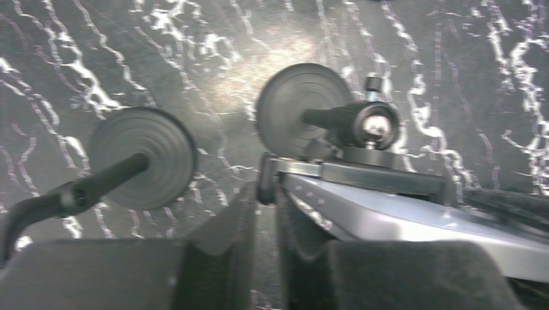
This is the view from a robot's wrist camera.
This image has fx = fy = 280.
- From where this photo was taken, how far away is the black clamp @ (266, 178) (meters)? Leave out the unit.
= 0.132
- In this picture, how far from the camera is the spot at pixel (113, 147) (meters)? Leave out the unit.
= 0.288
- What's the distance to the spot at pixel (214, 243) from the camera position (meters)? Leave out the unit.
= 0.072
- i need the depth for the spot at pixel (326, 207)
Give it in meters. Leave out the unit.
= 0.092
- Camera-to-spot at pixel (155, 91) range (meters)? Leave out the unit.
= 0.298
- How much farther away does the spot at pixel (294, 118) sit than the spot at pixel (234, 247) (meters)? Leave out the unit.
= 0.247
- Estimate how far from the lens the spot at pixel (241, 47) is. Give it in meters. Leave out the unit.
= 0.300
